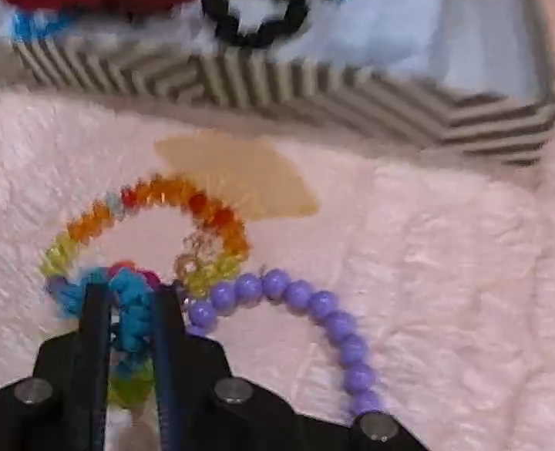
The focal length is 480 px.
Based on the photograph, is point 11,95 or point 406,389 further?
point 11,95

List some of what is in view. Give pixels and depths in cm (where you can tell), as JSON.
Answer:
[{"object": "pink cloth", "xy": [489, 306], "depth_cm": 15.5}, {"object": "multicolour bracelet", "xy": [124, 312]}]

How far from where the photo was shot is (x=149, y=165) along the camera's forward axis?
0.638 ft

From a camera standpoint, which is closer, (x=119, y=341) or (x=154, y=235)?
(x=119, y=341)

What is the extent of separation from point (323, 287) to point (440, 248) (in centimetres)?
4.6

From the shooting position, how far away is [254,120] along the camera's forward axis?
7.92 inches

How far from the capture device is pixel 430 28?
170 mm

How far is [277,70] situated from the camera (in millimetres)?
172

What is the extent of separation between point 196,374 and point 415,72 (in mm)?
137

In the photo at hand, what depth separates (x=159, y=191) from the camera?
0.19m

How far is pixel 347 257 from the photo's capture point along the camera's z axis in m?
0.17

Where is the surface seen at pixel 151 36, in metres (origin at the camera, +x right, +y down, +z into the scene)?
(-0.065, -0.102, 0.235)

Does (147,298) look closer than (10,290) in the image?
Yes

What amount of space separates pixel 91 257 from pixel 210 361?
0.10m

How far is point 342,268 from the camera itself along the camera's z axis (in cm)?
16.6

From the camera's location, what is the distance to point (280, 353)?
152 millimetres

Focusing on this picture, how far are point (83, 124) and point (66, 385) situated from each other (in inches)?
6.31

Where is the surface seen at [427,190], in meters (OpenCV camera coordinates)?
(0.060, -0.012, 0.179)
